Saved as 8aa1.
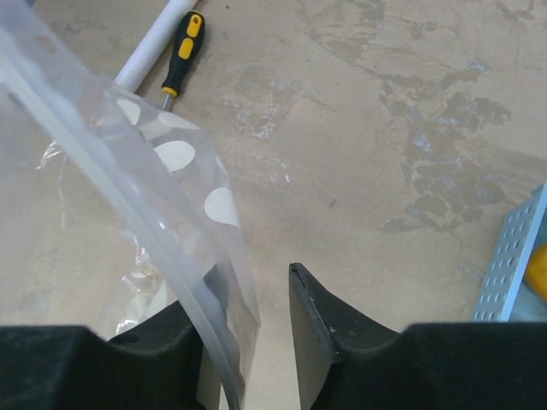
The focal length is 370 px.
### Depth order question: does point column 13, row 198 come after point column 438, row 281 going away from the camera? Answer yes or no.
yes

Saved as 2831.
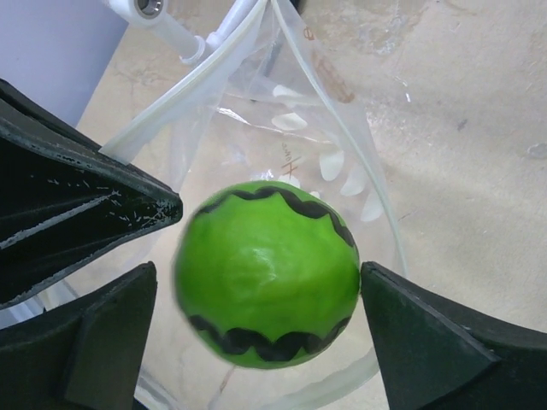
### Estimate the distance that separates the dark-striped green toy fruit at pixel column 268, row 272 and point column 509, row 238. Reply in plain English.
The distance separating the dark-striped green toy fruit at pixel column 268, row 272 and point column 509, row 238 is roughly 24.1 cm.

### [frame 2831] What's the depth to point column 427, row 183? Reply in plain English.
Along the camera's viewing axis, point column 427, row 183 is 31.8 cm out.

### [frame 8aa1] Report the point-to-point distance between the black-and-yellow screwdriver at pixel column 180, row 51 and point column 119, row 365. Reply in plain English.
The Euclidean distance from the black-and-yellow screwdriver at pixel column 180, row 51 to point column 119, row 365 measures 42.2 cm.

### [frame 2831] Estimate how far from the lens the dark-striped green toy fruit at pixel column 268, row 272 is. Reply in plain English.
The estimated depth of the dark-striped green toy fruit at pixel column 268, row 272 from the camera is 12.6 cm.

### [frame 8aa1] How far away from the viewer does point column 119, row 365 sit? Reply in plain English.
In camera coordinates, point column 119, row 365 has a depth of 4.1 cm.

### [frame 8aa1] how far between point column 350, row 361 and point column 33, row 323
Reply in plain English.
A straight line from point column 350, row 361 to point column 33, row 323 would be 44.0 cm long.

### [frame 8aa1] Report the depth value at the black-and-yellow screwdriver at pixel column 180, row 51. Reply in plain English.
From where the picture was taken, the black-and-yellow screwdriver at pixel column 180, row 51 is about 40.9 cm away.

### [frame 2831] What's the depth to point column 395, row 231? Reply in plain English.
Relative to the camera, point column 395, row 231 sits at a depth of 31.4 cm.

